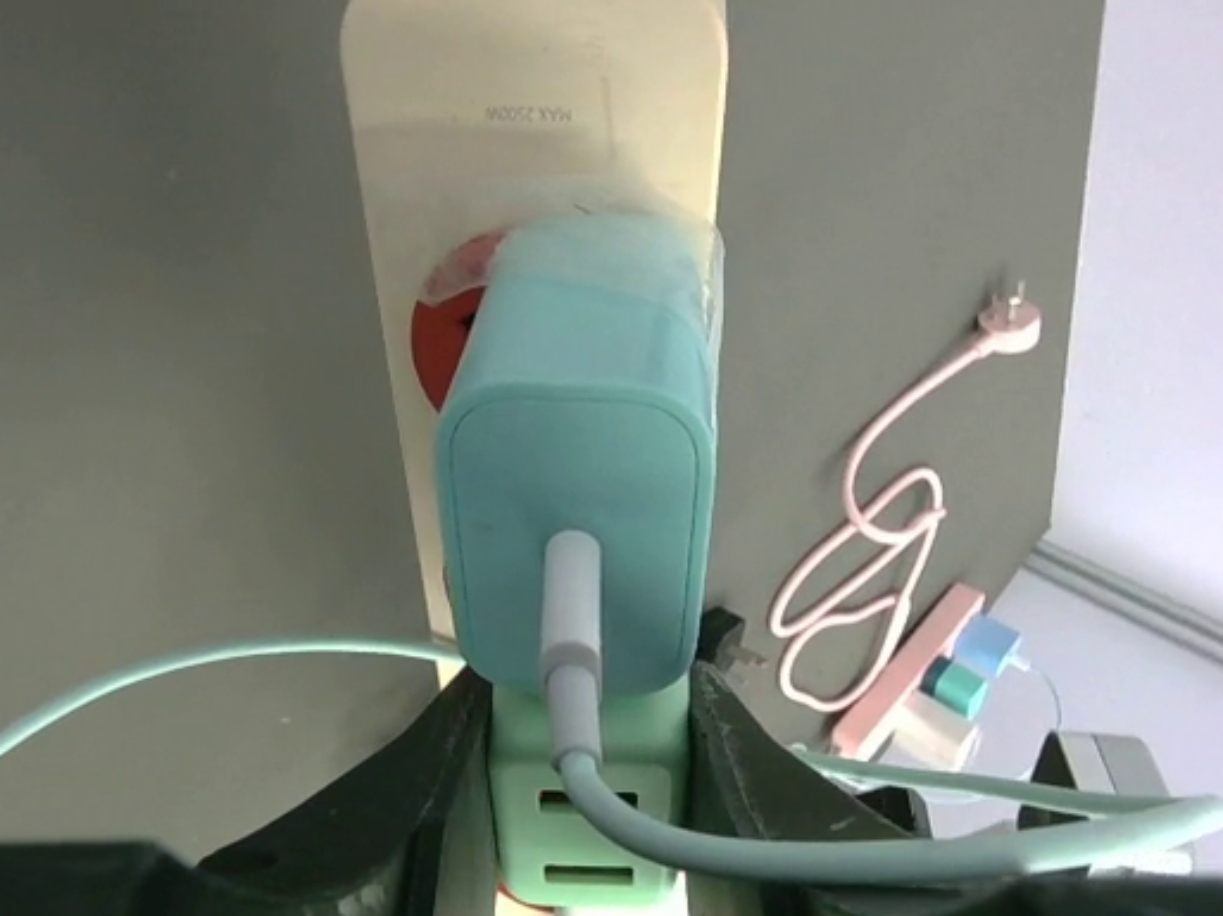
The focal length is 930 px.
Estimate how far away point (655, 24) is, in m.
0.109
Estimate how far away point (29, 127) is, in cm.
19.4
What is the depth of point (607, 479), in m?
0.092
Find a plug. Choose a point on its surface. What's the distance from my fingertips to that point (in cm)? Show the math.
Where the fingertips would meet: at (591, 683), depth: about 14.9 cm
Plug: at (1010, 324), depth: about 57.2 cm
Ahead = object depth - fingertip depth = 57.2 - 14.9 = 42.3 cm
Right of the fingertips: about 26.2 cm
Down from the fingertips: about -16.7 cm
Straight-line distance = sqrt(ahead^2 + right^2 + down^2) = sqrt(42.3^2 + 26.2^2 + (-16.7)^2) = 52.5 cm
